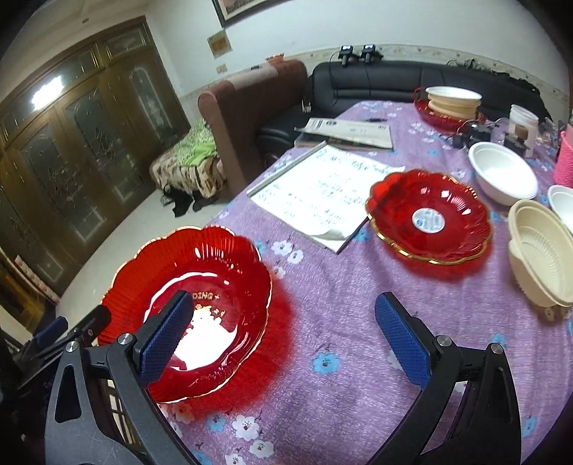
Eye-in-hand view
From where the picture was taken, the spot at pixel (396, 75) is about 1.0 metres away.
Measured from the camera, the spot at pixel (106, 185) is 2.1 metres away.
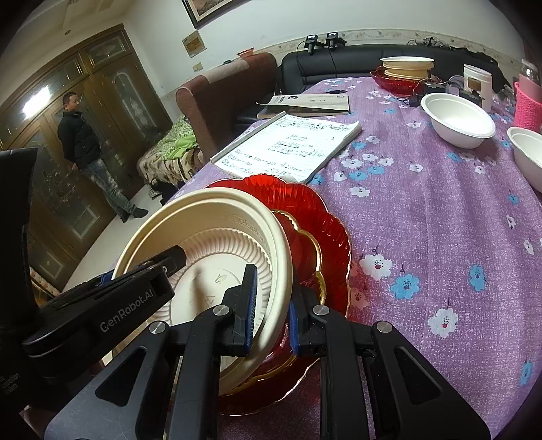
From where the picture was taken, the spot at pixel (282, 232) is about 0.1 metres away.
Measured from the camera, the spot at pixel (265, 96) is 1.4 metres away.
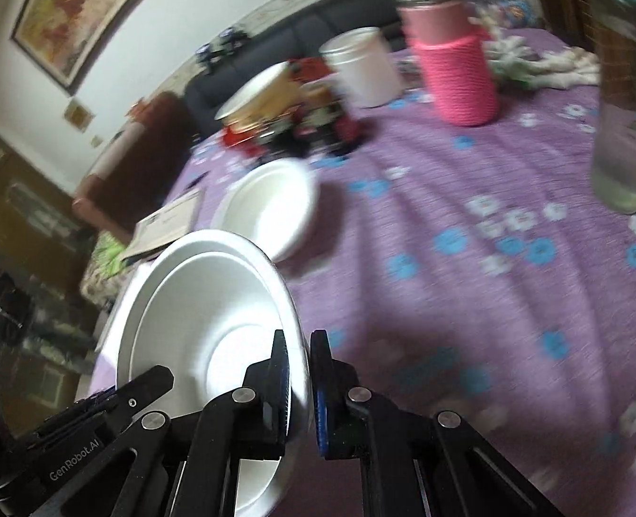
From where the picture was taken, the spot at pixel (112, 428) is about 0.1 metres away.
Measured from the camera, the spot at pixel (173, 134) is 1.5 metres away.
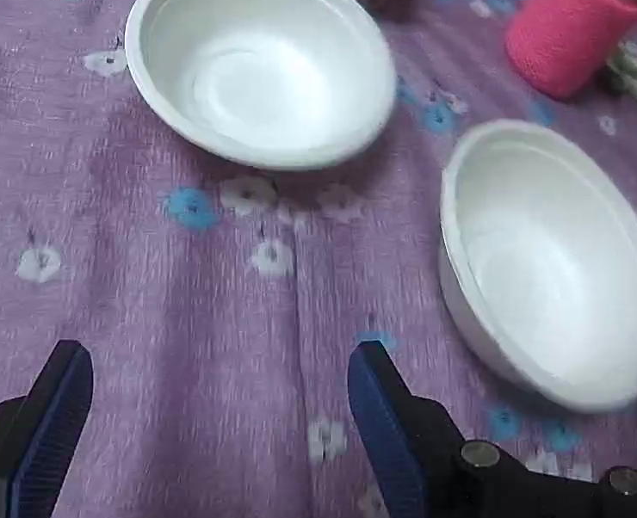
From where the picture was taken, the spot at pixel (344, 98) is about 0.3 metres away.
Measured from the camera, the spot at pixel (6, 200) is 0.2 metres away.
